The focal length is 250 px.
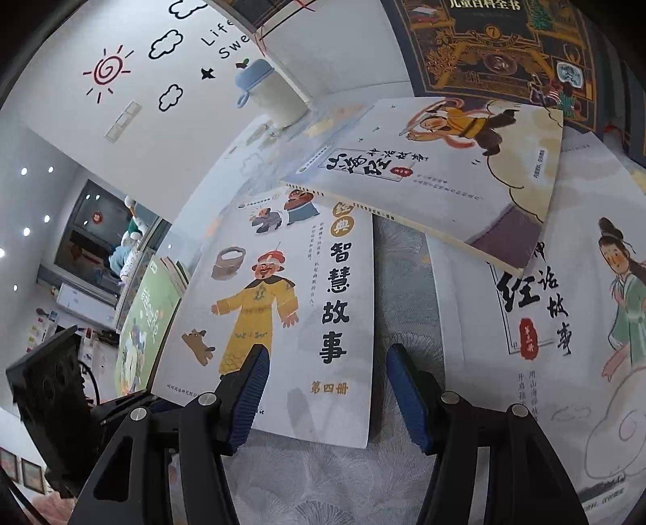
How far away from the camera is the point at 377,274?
0.14m

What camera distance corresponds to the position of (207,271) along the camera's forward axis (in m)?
0.22

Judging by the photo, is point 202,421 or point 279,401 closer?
point 202,421

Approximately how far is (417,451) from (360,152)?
0.22 metres

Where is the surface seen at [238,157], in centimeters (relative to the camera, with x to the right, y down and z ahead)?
(-18.7, -27.4, 46.0)

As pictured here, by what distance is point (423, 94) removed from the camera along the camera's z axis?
0.18m

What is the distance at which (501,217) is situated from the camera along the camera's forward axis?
0.335 feet

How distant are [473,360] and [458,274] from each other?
43 millimetres

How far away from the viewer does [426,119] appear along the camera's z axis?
17.1 centimetres

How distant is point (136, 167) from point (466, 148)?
157.0 centimetres

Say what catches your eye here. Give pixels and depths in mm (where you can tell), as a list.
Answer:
- red sun doodle (107,72)
- monkey-king book (444,170): 137 mm

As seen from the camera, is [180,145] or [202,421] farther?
[180,145]

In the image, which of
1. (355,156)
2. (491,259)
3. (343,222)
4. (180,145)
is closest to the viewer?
(491,259)

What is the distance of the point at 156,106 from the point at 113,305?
401.0 cm

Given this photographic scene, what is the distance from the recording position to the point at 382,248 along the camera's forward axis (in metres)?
0.15

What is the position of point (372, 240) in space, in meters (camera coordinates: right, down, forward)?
(0.030, -0.028, 0.152)

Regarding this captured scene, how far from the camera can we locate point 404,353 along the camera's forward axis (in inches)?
3.95

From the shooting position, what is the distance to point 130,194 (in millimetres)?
1045
